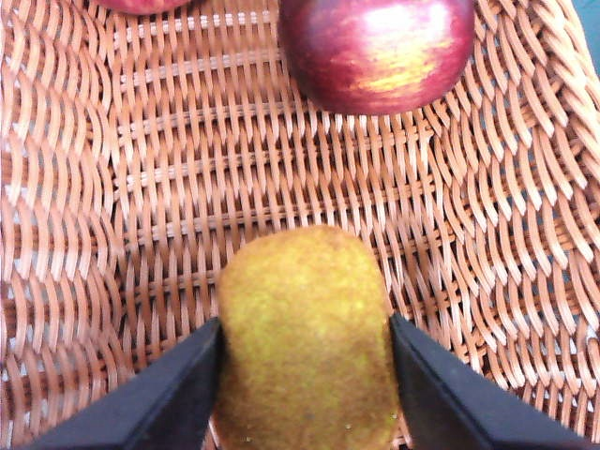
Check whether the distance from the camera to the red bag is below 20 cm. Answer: No red bag visible.
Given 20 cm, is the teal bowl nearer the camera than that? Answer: No teal bowl in view.
